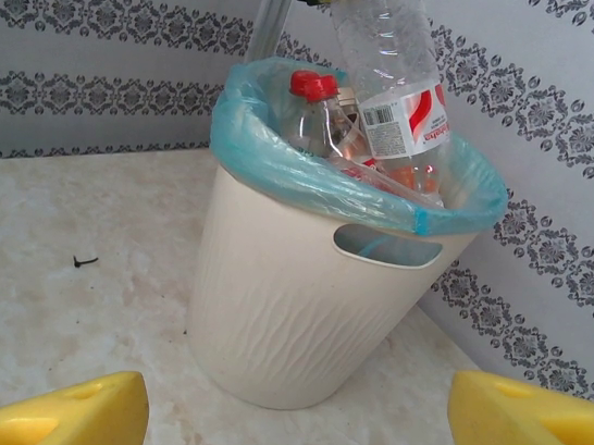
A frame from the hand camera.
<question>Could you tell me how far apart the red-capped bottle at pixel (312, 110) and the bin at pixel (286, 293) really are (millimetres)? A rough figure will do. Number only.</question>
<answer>171</answer>
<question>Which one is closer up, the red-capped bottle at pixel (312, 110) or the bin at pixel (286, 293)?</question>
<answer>bin</answer>
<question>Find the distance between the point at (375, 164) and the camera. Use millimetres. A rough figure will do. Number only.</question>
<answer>379</answer>
